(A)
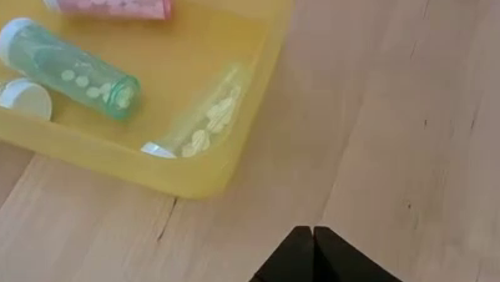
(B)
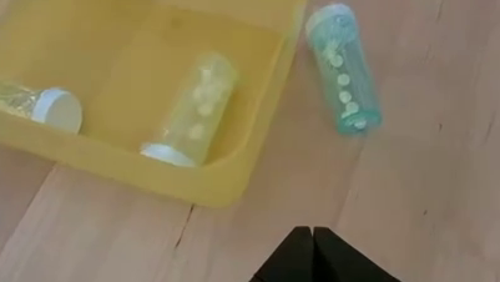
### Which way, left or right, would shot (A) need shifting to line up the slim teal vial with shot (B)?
Right

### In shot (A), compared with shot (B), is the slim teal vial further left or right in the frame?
Left

